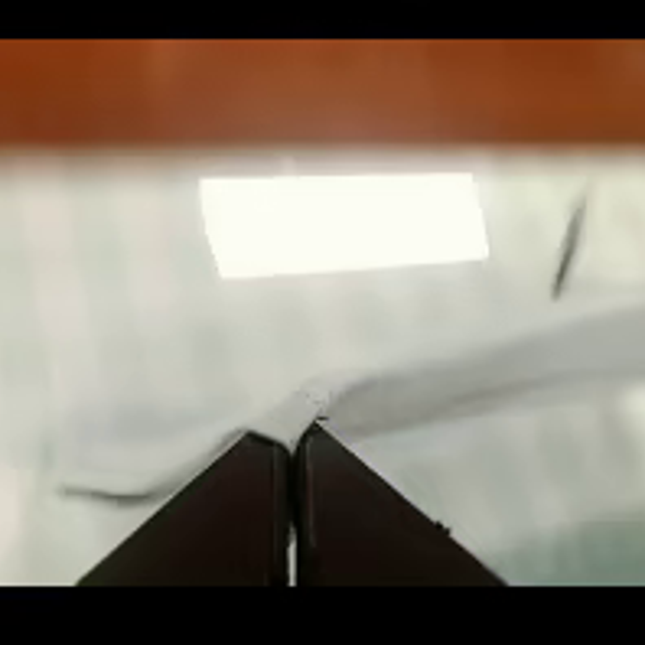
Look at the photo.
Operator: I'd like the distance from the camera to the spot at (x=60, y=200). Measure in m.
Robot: 0.683 metres
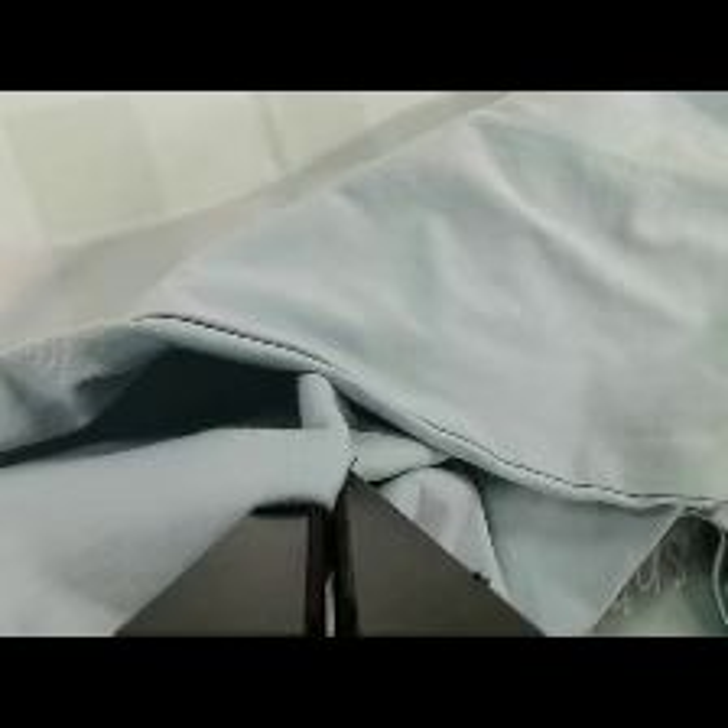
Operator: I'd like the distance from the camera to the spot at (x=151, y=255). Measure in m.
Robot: 0.240 metres
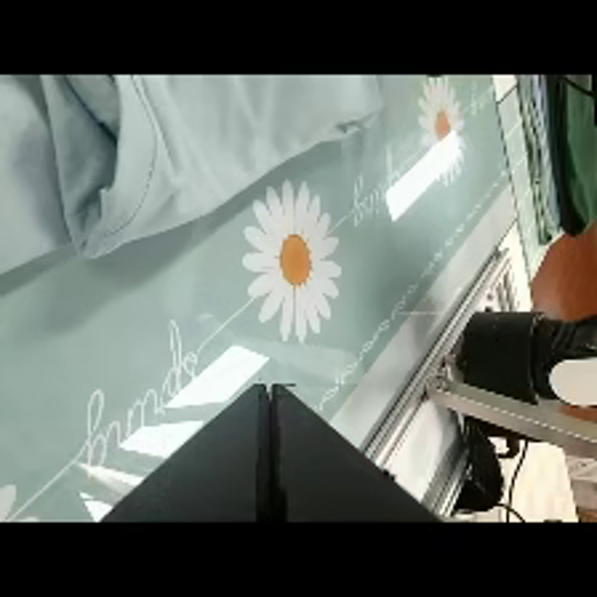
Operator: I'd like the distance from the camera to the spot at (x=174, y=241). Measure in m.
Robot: 0.381 metres
